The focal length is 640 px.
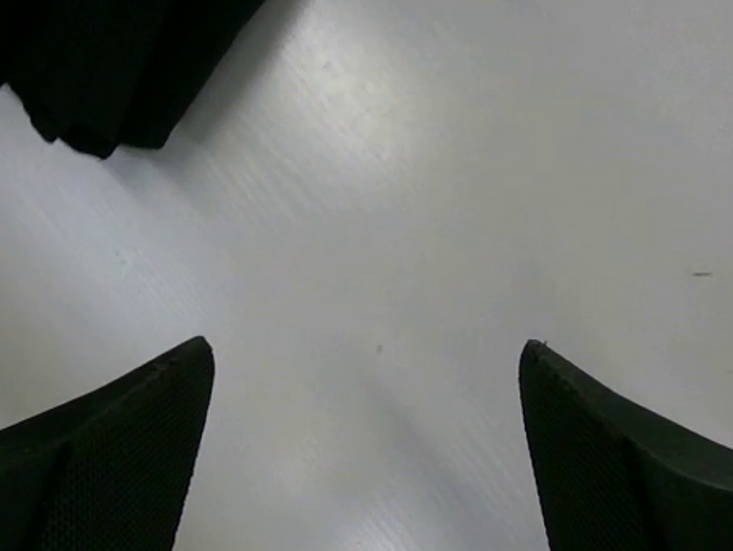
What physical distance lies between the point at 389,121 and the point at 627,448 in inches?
9.76

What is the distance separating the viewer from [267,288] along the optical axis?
0.322 meters

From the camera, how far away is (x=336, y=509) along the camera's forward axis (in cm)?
32.8

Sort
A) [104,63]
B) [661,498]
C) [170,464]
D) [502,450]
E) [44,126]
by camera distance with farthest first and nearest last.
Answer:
[502,450]
[44,126]
[104,63]
[170,464]
[661,498]

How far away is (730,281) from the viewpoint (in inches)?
11.83

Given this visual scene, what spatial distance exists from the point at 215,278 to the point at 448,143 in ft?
0.442

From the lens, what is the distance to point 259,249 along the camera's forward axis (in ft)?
1.053

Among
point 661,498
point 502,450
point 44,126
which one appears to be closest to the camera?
point 661,498

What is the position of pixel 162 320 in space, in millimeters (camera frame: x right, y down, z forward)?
(-104, 23, 328)

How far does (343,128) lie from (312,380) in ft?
0.417

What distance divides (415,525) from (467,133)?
200 mm

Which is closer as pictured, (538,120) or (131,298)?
(538,120)

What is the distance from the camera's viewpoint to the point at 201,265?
1.064ft

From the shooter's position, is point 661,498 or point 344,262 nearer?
point 661,498

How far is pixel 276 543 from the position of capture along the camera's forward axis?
332mm

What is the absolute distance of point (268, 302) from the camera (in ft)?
1.058

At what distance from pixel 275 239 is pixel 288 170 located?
0.035 meters

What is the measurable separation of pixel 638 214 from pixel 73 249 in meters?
0.285

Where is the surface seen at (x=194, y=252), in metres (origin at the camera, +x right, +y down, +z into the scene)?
(-0.087, -0.011, 0.324)

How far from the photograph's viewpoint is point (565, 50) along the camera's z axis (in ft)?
0.982

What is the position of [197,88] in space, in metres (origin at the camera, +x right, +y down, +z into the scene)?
(-0.077, -0.085, 0.290)

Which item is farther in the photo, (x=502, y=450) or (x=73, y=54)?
(x=502, y=450)

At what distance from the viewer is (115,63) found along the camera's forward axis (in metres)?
0.273
